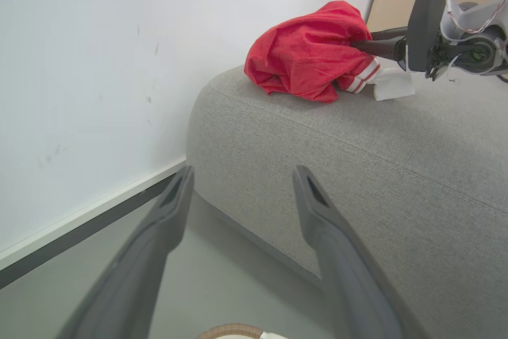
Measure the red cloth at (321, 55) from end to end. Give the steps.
Actual span ≈ 17.0 cm
Edges: (257, 84), (369, 35)
Span in the image = √((369 - 257)² + (84 - 35)²) = 122 px
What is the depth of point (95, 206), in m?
0.494
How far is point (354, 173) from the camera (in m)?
0.303
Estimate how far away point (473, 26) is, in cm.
24.8
